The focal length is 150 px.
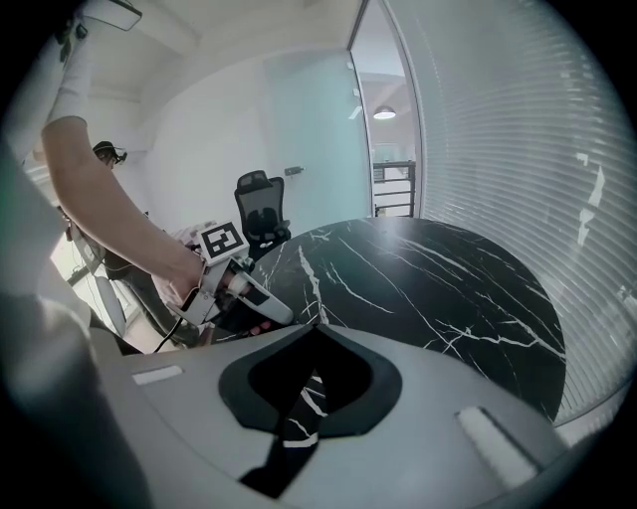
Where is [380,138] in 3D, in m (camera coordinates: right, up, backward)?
(0.810, 1.489, -1.626)

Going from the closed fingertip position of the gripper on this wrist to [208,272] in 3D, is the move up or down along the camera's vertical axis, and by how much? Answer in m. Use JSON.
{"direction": "up", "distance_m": 0.025}

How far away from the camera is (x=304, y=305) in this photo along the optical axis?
0.285 m

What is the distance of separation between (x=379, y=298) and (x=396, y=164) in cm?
216.0

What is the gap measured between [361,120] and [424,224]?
4.990 ft

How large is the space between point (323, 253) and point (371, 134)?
1.754 m

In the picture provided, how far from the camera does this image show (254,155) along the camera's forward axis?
55.21 inches

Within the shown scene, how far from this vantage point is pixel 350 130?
133.3 centimetres

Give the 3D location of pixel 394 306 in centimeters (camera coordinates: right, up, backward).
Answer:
(13.4, -9.9, -24.2)

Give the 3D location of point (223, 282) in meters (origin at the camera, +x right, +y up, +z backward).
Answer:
(-0.137, -0.045, -0.191)

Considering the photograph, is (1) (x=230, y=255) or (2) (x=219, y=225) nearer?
(1) (x=230, y=255)

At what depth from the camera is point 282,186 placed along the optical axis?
50.90 inches

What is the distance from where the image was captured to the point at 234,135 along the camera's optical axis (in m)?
1.282

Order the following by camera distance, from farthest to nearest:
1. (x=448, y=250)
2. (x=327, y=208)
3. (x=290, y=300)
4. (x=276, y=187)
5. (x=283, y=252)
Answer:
(x=327, y=208), (x=276, y=187), (x=283, y=252), (x=448, y=250), (x=290, y=300)

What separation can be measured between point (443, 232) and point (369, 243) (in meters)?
0.273

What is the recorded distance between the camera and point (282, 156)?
142.6 cm

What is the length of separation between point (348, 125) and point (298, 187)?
87.8 cm

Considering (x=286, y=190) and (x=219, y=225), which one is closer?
(x=219, y=225)

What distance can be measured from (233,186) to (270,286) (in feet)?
5.590

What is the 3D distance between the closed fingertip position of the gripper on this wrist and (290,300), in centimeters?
21.0

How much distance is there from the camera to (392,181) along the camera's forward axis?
1846mm

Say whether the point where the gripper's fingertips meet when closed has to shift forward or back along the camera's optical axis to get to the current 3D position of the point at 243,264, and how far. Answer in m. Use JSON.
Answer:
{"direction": "forward", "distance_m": 0.113}

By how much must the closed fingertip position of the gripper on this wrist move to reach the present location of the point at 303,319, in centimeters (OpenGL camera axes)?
(-2.2, -7.0, -14.9)

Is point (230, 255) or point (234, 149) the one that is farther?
point (234, 149)

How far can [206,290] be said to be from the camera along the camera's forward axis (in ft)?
0.554

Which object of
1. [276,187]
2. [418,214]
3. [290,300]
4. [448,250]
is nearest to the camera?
[290,300]

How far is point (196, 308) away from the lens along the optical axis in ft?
0.538
